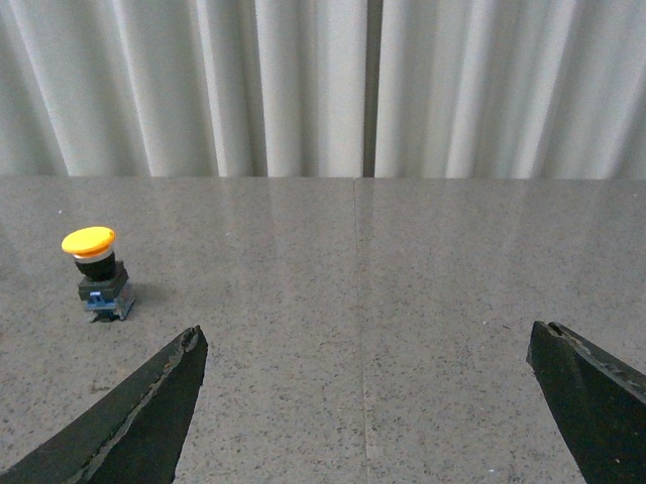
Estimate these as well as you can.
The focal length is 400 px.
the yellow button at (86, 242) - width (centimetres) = 4
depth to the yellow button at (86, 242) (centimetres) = 31
